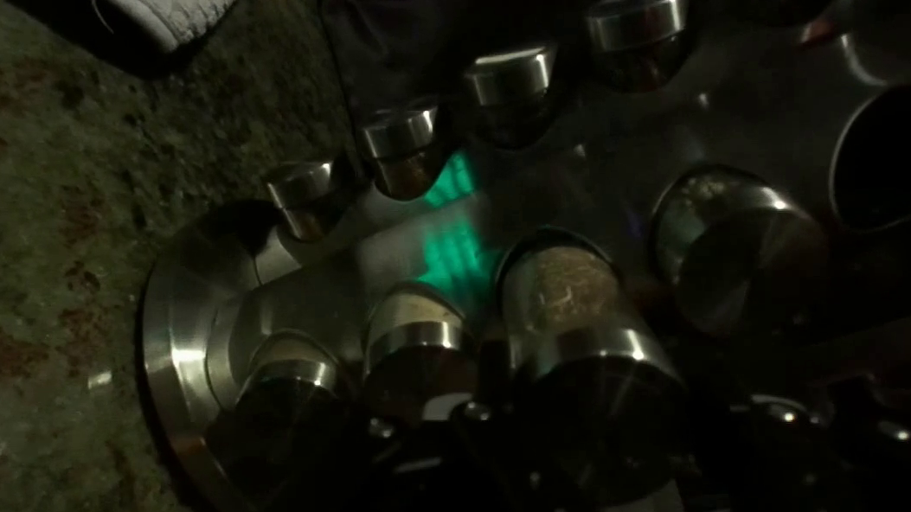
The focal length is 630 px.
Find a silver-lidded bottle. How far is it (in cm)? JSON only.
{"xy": [638, 33], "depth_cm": 25.7}
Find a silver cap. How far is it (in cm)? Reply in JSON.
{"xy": [507, 76], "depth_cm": 27.3}
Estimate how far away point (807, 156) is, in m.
0.20
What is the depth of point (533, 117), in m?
0.28
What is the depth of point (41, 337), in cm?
23.9
